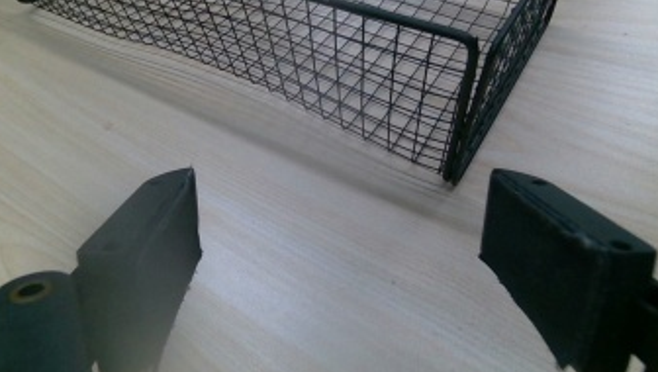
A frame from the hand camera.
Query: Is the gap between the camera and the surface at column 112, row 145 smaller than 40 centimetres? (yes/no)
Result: yes
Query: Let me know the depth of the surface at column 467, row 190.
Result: I'd estimate 19.4 centimetres.
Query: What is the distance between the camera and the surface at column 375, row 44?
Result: The surface at column 375, row 44 sits about 26.2 centimetres away.
